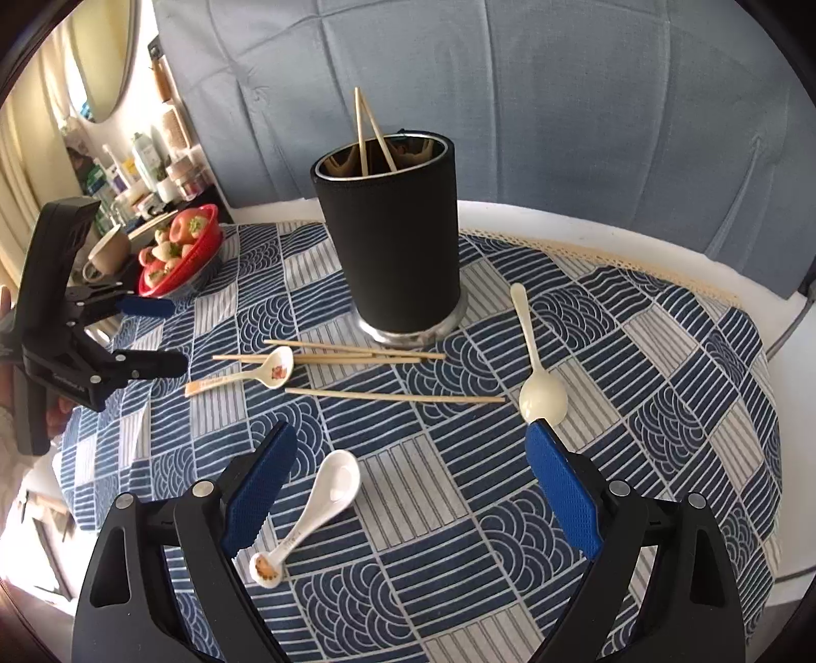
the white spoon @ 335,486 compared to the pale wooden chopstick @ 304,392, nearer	The white spoon
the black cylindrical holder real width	9.6 cm
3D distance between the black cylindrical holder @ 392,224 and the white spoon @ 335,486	18.5 cm
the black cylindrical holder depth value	19.8 cm
